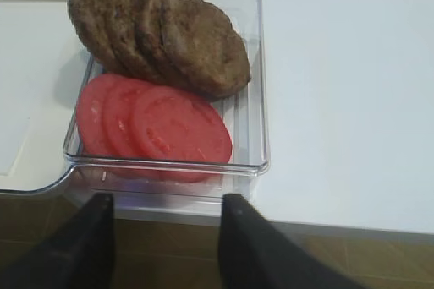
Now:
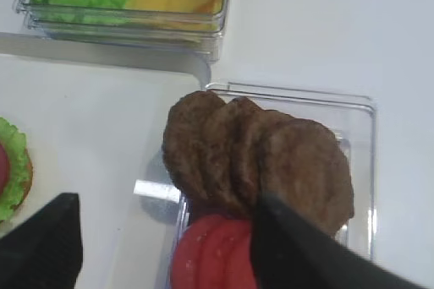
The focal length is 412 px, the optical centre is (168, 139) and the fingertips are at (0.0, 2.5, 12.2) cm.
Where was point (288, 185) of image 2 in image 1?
[187, 37]
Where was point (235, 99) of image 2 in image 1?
out of view
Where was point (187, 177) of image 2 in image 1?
[92, 28]
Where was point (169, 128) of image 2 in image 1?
out of view
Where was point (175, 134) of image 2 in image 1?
out of view
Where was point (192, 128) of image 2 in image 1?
out of view
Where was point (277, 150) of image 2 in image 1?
[175, 8]
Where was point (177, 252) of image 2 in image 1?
[82, 96]
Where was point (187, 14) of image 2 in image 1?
out of view
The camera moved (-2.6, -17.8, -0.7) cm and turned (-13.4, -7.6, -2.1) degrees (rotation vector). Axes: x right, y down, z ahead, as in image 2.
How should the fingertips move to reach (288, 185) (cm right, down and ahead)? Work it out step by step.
In image 1: (187, 37)
Lens distortion: small
Without the rotation = (187, 37) rotated by (13.4, 7.6, 2.1) degrees = (253, -75)
Disparity in y = -75 − 185 = -260 px
Pixels from centre = -75 − 139 = -214 px
Depth = (focal length × move down − pixels from centre × move ahead) ÷ disparity = (412 × (-17.8) − (-214) × (-0.7)) ÷ (-260) = (-7333.6 − 149.8) ÷ (-260) = -7483.4 ÷ (-260) = 28.8 cm
Right of the camera = (x − centre x) × depth ÷ focal length = (288 − 168) × 28.8 ÷ 412 = 8.4 cm
Down from the camera = (y − centre y) × depth ÷ focal length = (185 − 139) × 28.8 ÷ 412 = 3.2 cm
From the fingertips = (right, down, depth) − fingertips = (8.4, 3.2, 28.8) − (0.0, 2.5, 12.2) = (8.4, 0.7, 16.6) cm
Is that point where the fingertips would close? no
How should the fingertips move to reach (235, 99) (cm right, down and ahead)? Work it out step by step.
In image 1: out of view, so can't triangulate
Estimated depth ≈ 32.2 cm
Right of the camera = (x − centre x) × depth ÷ focal length = (235 − 168) × 32.2 ÷ 412 = 5.2 cm
Down from the camera = (y − centre y) × depth ÷ focal length = (99 − 139) × 32.2 ÷ 412 = -3.1 cm
From the fingertips = (right, down, depth) − fingertips = (5.2, -3.1, 32.2) − (0.0, 2.5, 12.2) = (5.2, -5.6, 20.0) cm
Is that point where the fingertips would close? no
